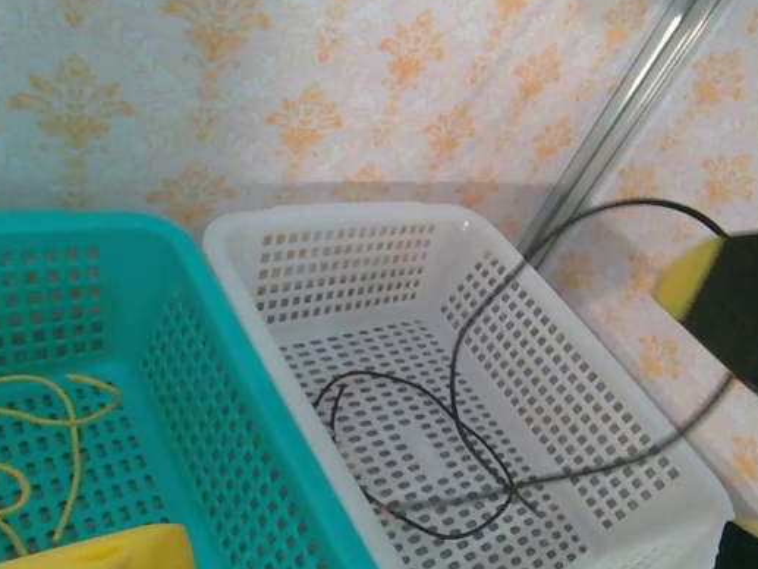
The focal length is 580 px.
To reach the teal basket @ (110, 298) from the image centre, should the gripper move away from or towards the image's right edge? away from
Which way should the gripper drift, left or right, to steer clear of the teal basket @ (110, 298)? right
